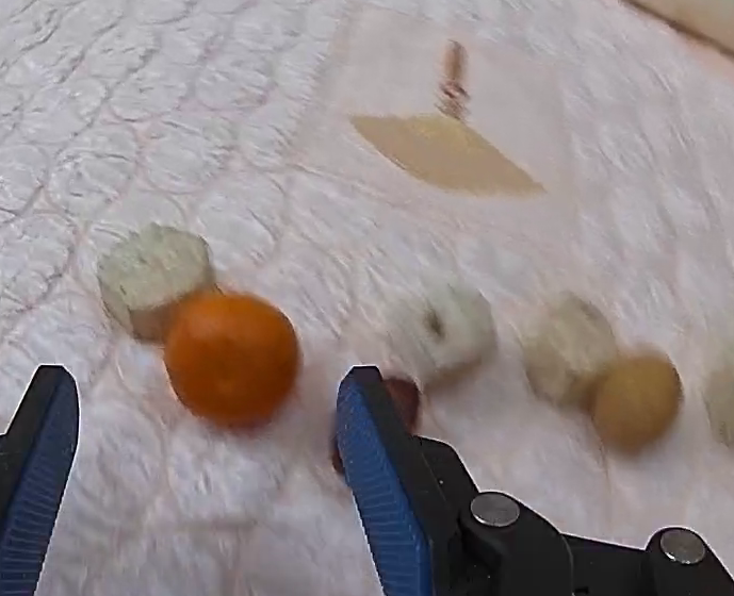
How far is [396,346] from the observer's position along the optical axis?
0.163 m

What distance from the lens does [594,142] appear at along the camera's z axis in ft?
0.858

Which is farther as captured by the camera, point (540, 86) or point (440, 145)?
point (540, 86)

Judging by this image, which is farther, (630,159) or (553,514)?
(630,159)

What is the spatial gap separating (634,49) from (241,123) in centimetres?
22.9

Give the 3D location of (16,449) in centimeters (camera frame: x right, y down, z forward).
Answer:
(-5.1, 2.4, 8.7)

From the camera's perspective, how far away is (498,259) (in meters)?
0.211

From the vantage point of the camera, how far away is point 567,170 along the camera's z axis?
0.808ft

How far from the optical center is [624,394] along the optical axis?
0.162 meters

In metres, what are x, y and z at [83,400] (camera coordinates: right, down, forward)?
(-0.070, 0.028, 0.154)

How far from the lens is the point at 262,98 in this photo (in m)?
0.242

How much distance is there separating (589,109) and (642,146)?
1.18 inches

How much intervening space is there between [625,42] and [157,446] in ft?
1.041

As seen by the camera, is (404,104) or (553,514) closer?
(553,514)

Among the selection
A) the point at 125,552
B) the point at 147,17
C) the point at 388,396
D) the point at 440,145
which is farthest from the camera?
the point at 147,17

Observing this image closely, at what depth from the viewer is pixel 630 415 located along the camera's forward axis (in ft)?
0.530

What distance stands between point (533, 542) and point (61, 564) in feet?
0.342

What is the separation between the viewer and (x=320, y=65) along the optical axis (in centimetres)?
26.3

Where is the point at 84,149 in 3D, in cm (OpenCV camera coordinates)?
(-9.7, -5.1, 20.8)

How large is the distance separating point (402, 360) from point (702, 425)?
0.103 metres

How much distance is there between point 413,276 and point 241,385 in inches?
2.96

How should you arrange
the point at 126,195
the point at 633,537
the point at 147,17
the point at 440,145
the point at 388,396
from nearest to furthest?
the point at 388,396
the point at 633,537
the point at 126,195
the point at 440,145
the point at 147,17

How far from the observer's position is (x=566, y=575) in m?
0.076
